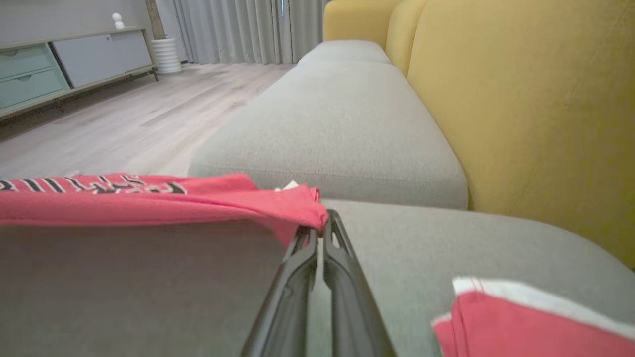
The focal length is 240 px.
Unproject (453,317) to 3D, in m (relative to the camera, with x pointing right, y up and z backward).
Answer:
(0.087, -0.076, -0.153)

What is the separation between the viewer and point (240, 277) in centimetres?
20.3

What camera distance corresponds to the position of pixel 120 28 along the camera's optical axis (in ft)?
7.391

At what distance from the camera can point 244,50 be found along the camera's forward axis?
3.243 meters

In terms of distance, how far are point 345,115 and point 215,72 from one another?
116.84 inches

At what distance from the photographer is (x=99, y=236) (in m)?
0.241

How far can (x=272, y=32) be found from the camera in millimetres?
3074

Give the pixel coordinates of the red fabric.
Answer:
(149, 198)

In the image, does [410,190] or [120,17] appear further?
[120,17]

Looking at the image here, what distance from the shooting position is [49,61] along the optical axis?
156.5cm

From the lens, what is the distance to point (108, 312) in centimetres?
17.6

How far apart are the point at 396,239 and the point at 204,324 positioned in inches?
7.30

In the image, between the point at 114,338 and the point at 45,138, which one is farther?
the point at 45,138

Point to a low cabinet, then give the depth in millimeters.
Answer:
[59, 65], 1627 millimeters

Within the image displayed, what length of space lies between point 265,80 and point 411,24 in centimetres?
163.6

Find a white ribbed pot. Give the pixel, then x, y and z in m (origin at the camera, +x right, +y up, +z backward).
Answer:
(165, 54), at (-1.697, 1.610, -2.677)

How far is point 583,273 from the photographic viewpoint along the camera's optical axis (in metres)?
0.228

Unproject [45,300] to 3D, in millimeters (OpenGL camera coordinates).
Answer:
(-215, -81, -182)

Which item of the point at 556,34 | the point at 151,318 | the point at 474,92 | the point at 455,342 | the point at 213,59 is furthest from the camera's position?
the point at 213,59

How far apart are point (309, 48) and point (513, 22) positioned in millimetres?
3226
